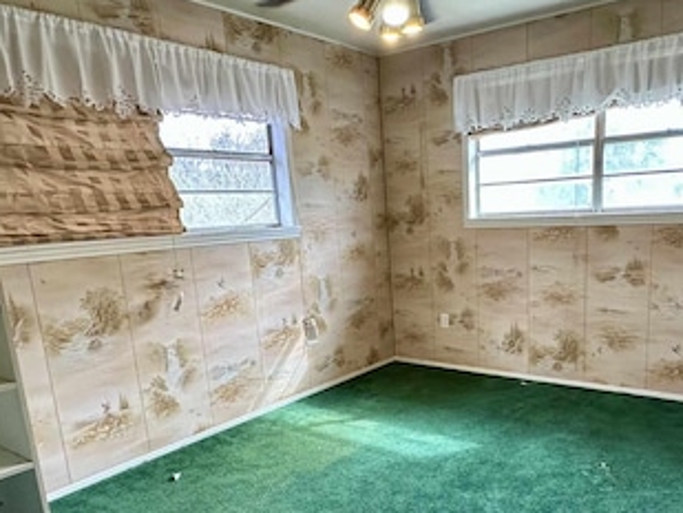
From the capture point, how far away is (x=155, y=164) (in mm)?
3236

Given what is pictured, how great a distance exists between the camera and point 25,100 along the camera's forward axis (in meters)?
2.80

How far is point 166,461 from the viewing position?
10.1 feet

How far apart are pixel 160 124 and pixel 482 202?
2139mm

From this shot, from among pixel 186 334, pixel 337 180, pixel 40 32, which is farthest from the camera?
pixel 337 180

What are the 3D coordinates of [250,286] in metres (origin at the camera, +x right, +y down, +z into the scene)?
(-0.53, 0.22, 3.67)

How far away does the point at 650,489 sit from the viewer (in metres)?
2.26

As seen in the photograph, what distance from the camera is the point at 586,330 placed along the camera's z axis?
3.62 m

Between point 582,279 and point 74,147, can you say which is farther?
point 582,279

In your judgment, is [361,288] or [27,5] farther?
[361,288]

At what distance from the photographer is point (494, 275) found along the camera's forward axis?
4.07 metres

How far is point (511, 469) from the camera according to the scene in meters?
2.58

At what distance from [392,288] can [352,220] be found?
711 millimetres

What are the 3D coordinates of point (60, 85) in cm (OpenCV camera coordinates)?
(-121, -72, 288)

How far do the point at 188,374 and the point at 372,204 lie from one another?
6.30 feet

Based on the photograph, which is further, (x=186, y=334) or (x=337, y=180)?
(x=337, y=180)

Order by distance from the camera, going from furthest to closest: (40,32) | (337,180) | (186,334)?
(337,180), (186,334), (40,32)

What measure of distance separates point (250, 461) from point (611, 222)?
2539 mm

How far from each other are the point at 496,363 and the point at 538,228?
1.04 metres

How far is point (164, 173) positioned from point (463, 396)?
222cm

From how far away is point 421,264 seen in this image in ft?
14.7

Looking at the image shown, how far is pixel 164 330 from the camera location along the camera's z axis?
324 centimetres

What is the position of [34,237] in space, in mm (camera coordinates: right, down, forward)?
(-1325, -47, 2790)
